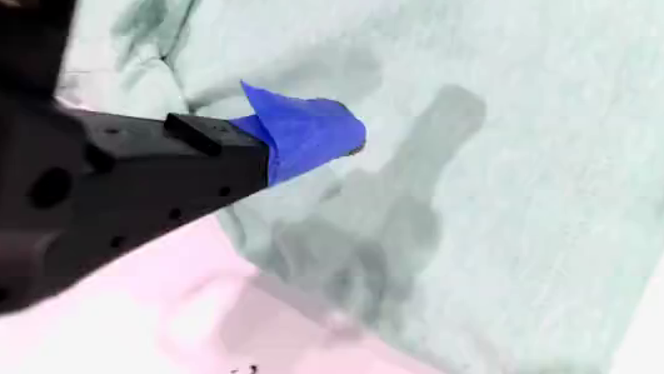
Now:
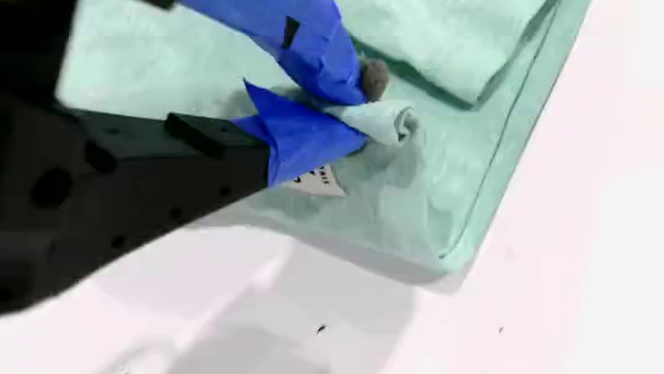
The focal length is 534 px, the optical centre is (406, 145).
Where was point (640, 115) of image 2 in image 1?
out of view
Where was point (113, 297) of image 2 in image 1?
[239, 291]
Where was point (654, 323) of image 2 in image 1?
out of view
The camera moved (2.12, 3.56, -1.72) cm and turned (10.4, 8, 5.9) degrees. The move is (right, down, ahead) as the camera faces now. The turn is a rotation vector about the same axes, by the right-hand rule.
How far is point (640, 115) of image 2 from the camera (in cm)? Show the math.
Same point in image 1: out of view, so can't triangulate
Estimated depth: about 12.7 cm
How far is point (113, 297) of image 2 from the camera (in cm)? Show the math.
Same point in image 1: (239, 291)
Lens distortion: too large to triangulate
Estimated depth: about 16.7 cm
